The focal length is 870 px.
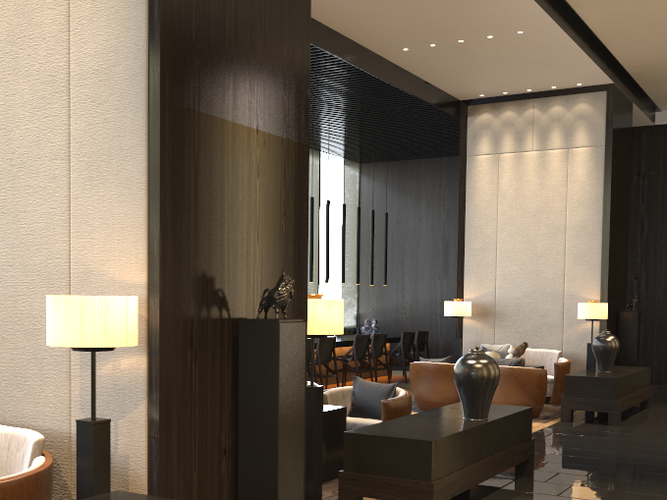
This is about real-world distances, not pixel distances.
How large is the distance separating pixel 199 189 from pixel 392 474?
81.2 inches

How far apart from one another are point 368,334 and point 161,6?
9.28 meters

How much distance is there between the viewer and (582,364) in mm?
11682

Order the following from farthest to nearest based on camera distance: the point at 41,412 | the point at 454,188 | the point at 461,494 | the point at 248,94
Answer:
the point at 454,188
the point at 461,494
the point at 248,94
the point at 41,412

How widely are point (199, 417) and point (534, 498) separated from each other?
107 inches

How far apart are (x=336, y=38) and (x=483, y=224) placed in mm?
4032

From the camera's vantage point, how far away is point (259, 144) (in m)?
4.52

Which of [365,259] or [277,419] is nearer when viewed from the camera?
[277,419]

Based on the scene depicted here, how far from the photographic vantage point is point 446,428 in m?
5.35

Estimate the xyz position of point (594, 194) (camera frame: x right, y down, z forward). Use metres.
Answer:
(3.46, -0.73, 11.76)

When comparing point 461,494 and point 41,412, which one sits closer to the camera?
point 41,412

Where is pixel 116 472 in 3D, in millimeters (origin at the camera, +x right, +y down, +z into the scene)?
(-1005, 1023, 3918)

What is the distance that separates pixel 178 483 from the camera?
3.87 metres

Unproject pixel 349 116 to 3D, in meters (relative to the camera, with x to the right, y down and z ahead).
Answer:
(0.22, -1.89, 12.73)

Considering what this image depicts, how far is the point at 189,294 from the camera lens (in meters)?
3.99

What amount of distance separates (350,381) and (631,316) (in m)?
4.47

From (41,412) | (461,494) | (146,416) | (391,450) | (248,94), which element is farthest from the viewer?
(461,494)

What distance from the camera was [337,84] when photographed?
35.9 feet

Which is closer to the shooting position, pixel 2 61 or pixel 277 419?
pixel 277 419

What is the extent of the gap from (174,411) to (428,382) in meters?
6.52

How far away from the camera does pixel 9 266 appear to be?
4.32 metres

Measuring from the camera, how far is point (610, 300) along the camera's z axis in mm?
11715

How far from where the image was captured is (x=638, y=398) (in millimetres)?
10127
